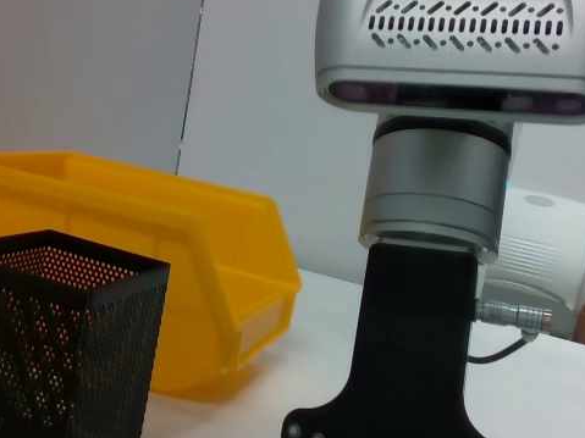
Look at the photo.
Report the depth value at the spot at (334, 151). Approx. 90.7 centimetres.
camera to the spot at (88, 349) distance pls Approx. 30.3 centimetres.
depth from camera for the spot at (264, 60) Approx. 91.7 centimetres.
I'd like the distance from the camera to the spot at (224, 150). Approx. 94.6 centimetres.
What's the distance to the spot at (334, 199) from the camera position? Approx. 91.3 centimetres.
